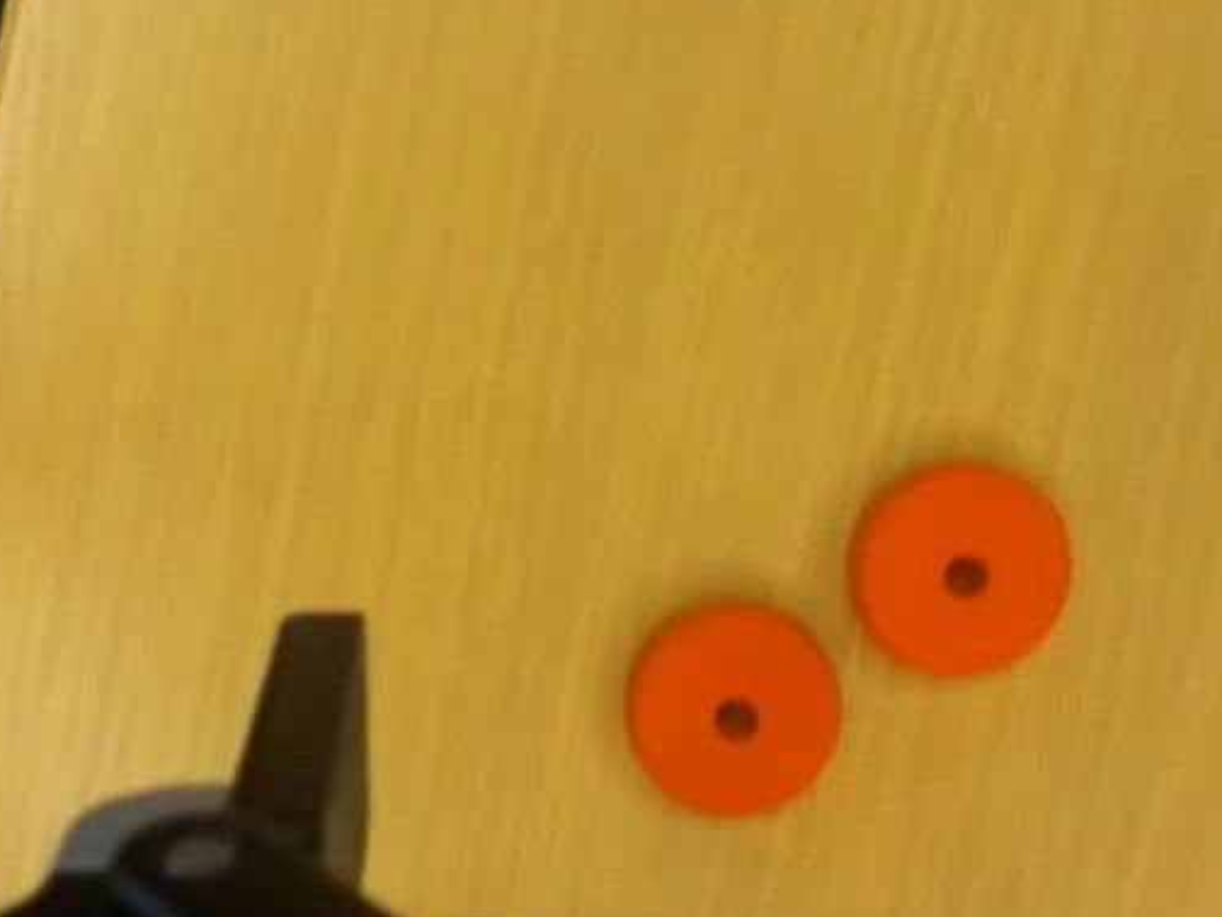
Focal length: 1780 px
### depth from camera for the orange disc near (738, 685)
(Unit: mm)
Estimated at 305 mm.

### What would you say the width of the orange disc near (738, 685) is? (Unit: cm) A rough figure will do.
Around 4 cm across.

